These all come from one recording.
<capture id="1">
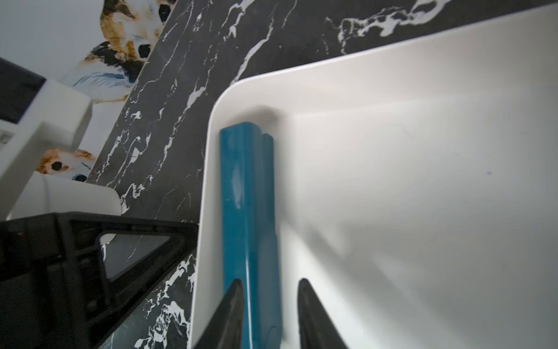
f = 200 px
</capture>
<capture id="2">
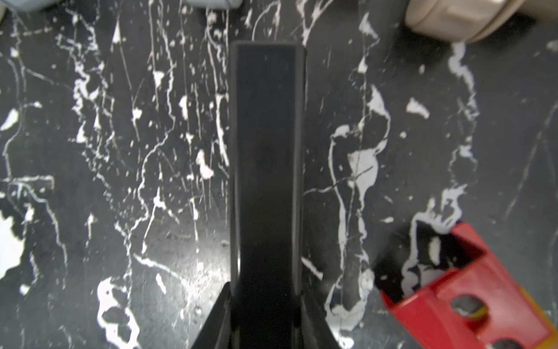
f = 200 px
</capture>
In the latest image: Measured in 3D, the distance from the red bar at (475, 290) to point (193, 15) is 0.167 metres.
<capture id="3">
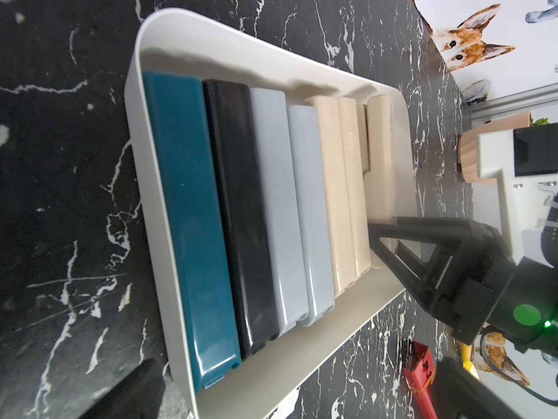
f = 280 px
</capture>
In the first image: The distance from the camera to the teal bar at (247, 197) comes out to 0.118 metres.
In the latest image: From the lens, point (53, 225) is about 0.126 metres away.
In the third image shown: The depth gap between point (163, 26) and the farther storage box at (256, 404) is 0.022 metres.
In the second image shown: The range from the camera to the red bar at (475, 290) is 0.078 metres.
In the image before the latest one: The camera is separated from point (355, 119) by 0.100 metres.
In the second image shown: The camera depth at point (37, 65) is 0.110 metres.
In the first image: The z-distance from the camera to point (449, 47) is 0.082 metres.
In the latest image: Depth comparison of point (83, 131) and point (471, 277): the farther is point (471, 277).
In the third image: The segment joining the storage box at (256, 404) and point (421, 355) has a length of 0.309 metres.
